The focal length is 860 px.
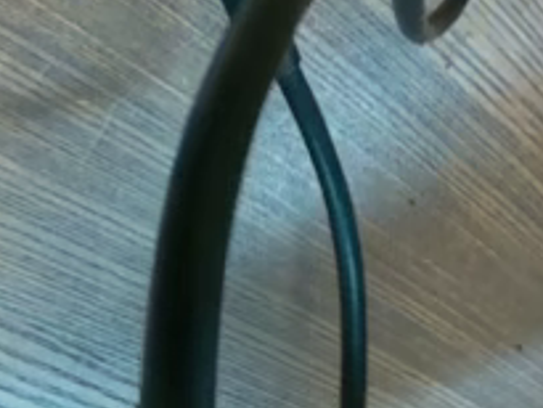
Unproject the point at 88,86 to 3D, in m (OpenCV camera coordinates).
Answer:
(-0.042, -0.027, 0.195)

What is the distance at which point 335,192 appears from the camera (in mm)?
237

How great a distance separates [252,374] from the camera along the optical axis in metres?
0.27

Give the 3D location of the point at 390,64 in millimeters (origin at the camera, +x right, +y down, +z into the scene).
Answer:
(31, -37, 231)

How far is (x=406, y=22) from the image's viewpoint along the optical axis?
21.6cm

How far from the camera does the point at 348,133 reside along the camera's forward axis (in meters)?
0.24

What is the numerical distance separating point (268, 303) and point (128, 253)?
51mm

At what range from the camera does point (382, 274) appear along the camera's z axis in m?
0.27

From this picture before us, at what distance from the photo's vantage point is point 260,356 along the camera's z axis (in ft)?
0.87

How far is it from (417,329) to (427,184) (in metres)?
0.06

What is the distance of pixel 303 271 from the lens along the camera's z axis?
0.833 feet

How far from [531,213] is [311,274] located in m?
0.08

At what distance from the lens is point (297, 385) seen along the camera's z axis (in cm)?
27.9

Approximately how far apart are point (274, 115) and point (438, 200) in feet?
0.23

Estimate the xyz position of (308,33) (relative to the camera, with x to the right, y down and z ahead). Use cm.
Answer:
(0.9, -4.3, 21.4)

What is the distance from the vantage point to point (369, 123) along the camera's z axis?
0.24 meters

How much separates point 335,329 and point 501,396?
0.10 m
